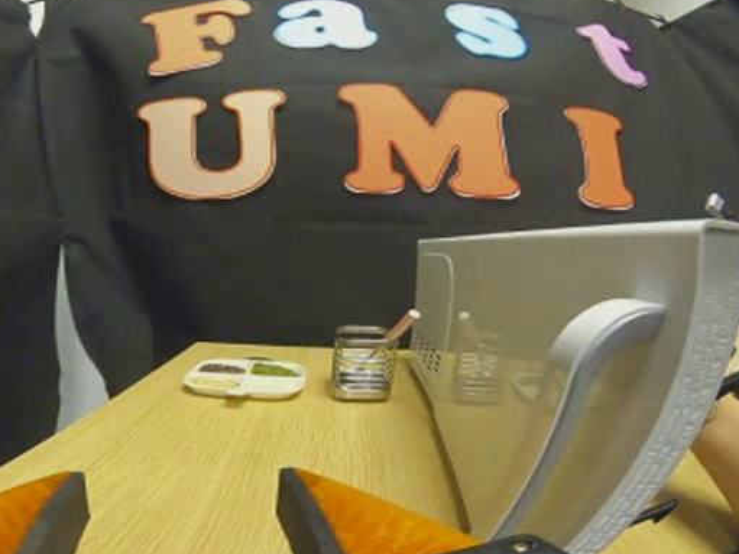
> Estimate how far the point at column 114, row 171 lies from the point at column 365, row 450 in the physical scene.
0.901 m
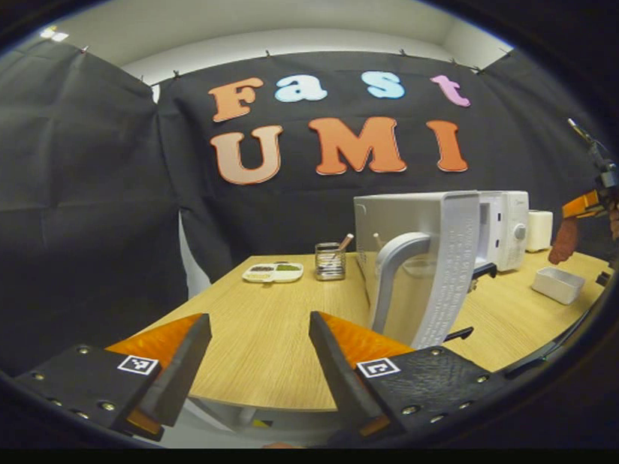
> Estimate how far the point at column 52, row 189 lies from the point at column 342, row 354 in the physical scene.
0.919 m
